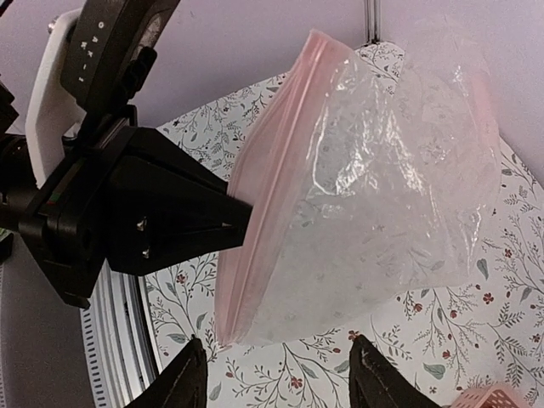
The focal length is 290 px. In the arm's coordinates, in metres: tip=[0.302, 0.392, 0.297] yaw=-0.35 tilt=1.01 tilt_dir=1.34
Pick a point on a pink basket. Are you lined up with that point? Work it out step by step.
Pink basket: at (471, 397)
Where the gripper would land if lowered straight down: (320, 358)
Error right in the picture: about 0.179 m
Error up in the picture: about -0.079 m
Picture right, in the arm's axes = (cos(yaw), sin(yaw)) = (cos(-0.35), sin(-0.35)) = (0.939, -0.343)
Picture up, in the arm's axes = (-sin(yaw), cos(yaw)) = (0.343, 0.939)
Move = error right * picture right + error up * picture up = 0.179 * (0.939, -0.343) + (-0.079) * (0.343, 0.939) = (0.141, -0.136) m
Goal = tip + move = (0.302, 0.392) + (0.141, -0.136) = (0.443, 0.256) m
Distance to move = sqrt(0.141^2 + (-0.136)^2) = 0.196 m
Lined up (within 0.02 m)? 0.196 >= 0.02, so no
